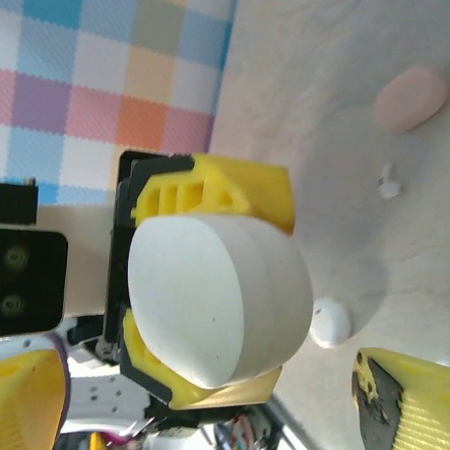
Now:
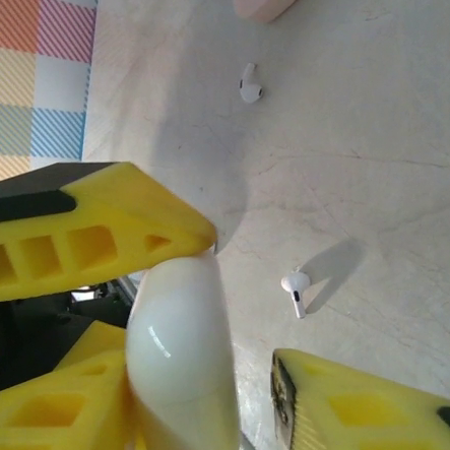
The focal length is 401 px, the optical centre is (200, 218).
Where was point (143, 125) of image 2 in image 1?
hidden
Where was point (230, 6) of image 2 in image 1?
[362, 117]
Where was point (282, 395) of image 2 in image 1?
on the gripper
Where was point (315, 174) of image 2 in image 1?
out of view
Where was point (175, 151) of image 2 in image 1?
[301, 238]
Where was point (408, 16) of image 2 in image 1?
out of view
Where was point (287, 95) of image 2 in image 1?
[430, 192]
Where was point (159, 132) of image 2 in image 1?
hidden
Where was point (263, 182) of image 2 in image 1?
[406, 268]
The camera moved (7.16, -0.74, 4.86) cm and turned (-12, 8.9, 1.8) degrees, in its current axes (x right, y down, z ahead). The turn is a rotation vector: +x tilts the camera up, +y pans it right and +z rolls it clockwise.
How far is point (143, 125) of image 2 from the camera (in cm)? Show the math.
In image 1: hidden, so can't triangulate
Estimated depth ≈ 49.1 cm
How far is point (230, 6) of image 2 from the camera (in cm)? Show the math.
In image 1: (362, 117)
Lens distortion: small
With the camera's turn undone = (362, 117) rotated by (12, -8.9, -1.8) degrees = (298, 25)
Shift in x = 298 - 230 = 68 px
Pixels from centre = 298 - 200 = 98 px
Depth = (focal length · move right - pixels from centre · move ahead) / shift = (401 · 7.16 - 98 · 4.86) / 68 = (2871.16 - 476.28) / 68 = 2394.88 / 68 = 35.2 cm
